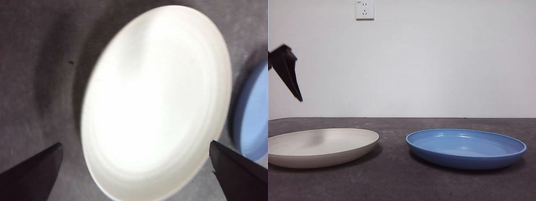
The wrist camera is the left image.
In this picture, how far from the camera is the empty round cream matte plate at pixel (158, 104)? A rough figure will do. Answer: About 224 mm
Tell me the distance between the camera and the point at (182, 24). A rough figure will do. Answer: About 198 mm
From the camera's point of view, which is nearer: the empty glossy blue plate at pixel (256, 117) or the point at (156, 33)? Answer: The point at (156, 33)
which of the point at (215, 34) and the point at (249, 59) does the camera see from farther away Answer: The point at (249, 59)
How far from the point at (156, 33) is the empty round cream matte plate at pixel (158, 104)? A rough figure will do. Answer: About 77 mm
the depth at the point at (7, 140)? A rough figure will do. Answer: About 147 mm
Is the point at (36, 139) more than 110 mm from where the picture was taken? Answer: Yes
How far off is the point at (133, 59) from whoever took this picture? A rough figure will do. Answer: About 190 mm
